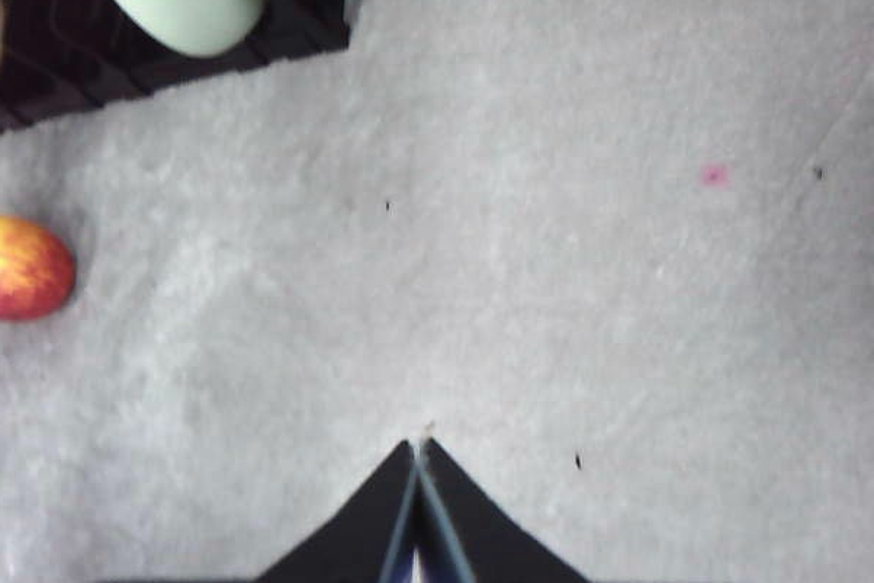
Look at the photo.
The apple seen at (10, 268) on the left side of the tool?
yes
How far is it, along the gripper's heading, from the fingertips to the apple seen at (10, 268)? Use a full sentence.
The forward distance from the fingertips along the gripper's pointing direction to the apple seen at (10, 268) is 11.5 in.
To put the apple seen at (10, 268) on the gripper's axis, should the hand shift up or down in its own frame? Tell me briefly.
Go down.
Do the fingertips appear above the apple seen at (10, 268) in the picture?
No.
